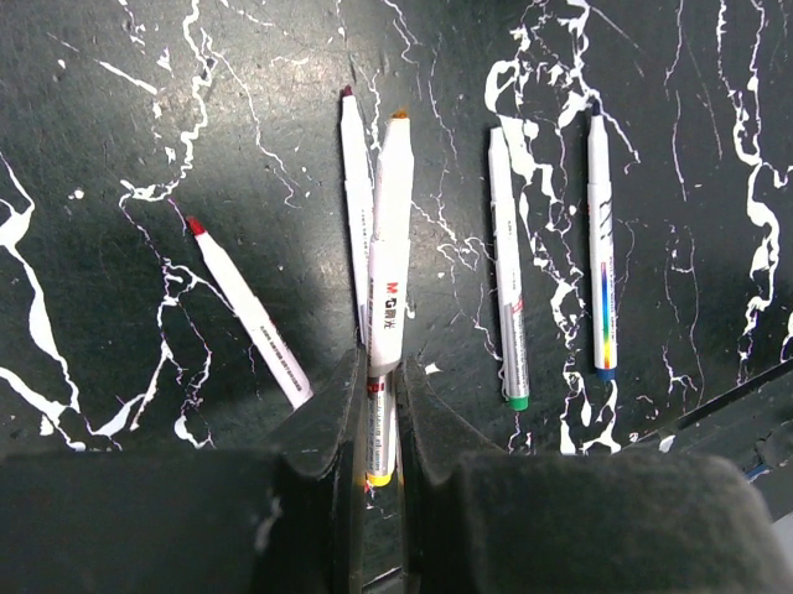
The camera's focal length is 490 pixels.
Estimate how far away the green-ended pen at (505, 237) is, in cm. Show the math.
Real size ≈ 12.8 cm
Endpoints: (498, 127), (517, 410)
Size in pixels = √((517 − 498)² + (410 − 127)²) = 284 px
Depth = focal length × real size / size in pixels = 490 × 12.8 / 284 = 22.1 cm
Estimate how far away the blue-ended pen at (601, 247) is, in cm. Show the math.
Real size ≈ 12.7 cm
Endpoints: (596, 113), (606, 377)
Size in pixels = √((606 − 596)² + (377 − 113)²) = 264 px
Depth = focal length × real size / size in pixels = 490 × 12.7 / 264 = 23.6 cm
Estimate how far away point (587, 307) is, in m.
0.24
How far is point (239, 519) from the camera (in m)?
0.03
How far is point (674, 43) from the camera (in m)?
0.22
